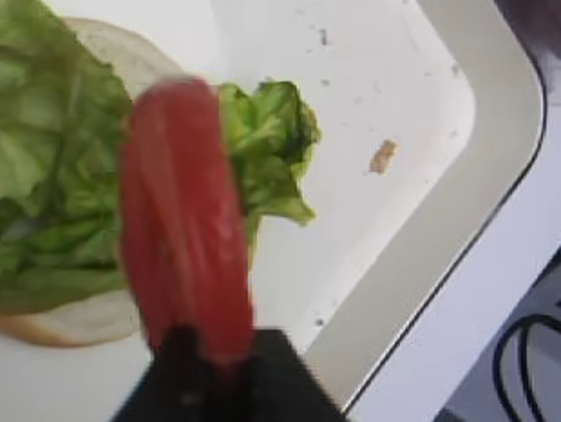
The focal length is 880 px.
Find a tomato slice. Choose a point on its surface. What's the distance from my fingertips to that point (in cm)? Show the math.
Where the fingertips would meet: pixel (228, 392), depth ~ 12.1 cm
Tomato slice: pixel (185, 239), depth ~ 11.1 cm
Forward = object depth - fingertip depth = 11.1 - 12.1 = -1.0 cm
Right of the fingertips ~ -0.5 cm
Down from the fingertips ~ -2.1 cm
Straight-line distance = sqrt(forward**2 + right**2 + down**2) = sqrt((-1.0)**2 + (-0.5)**2 + (-2.1)**2) = 2.4 cm
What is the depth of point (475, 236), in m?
0.306
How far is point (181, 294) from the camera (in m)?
0.114
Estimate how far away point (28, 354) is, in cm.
25.6
